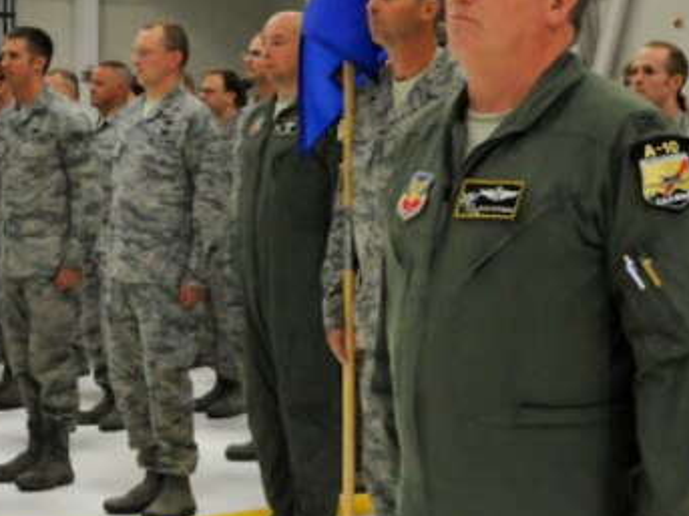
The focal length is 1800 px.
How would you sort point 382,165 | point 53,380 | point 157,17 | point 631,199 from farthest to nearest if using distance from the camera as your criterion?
1. point 157,17
2. point 53,380
3. point 382,165
4. point 631,199

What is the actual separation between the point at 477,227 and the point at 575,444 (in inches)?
12.3

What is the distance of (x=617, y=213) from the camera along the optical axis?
234 cm

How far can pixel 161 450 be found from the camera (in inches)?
246

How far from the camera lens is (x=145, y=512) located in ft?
20.3

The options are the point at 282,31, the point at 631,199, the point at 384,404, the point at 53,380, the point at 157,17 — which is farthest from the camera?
the point at 157,17

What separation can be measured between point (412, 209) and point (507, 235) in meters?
0.19

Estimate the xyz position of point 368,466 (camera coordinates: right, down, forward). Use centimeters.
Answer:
(6, 56, 481)

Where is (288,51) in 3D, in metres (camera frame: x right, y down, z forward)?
(-0.18, -0.65, 5.59)

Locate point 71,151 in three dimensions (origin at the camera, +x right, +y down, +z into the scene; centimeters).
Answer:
(-106, -41, 694)

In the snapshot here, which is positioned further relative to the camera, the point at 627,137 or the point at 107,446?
the point at 107,446

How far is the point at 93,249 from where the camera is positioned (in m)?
7.53

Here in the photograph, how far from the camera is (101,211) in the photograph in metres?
7.35

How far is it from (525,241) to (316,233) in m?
3.23

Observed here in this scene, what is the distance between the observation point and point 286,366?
18.2 feet

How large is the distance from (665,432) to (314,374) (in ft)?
10.7

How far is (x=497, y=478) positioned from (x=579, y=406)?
144 millimetres

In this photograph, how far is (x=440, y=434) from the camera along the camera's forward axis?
2417 mm

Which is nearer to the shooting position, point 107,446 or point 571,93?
point 571,93

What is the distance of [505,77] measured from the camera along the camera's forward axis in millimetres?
2471

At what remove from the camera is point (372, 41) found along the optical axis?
479 cm

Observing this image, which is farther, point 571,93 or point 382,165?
point 382,165

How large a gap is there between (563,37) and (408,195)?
0.31 meters
